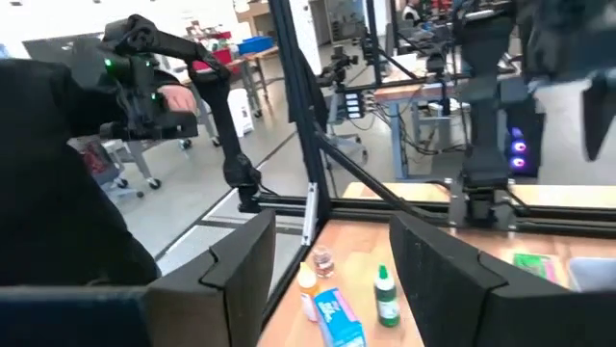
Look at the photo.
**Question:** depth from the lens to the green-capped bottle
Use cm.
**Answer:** It's roughly 48.8 centimeters from the lens.

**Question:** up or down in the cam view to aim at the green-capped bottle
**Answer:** Down, toward the green-capped bottle.

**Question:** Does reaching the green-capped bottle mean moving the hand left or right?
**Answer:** Looks like right.

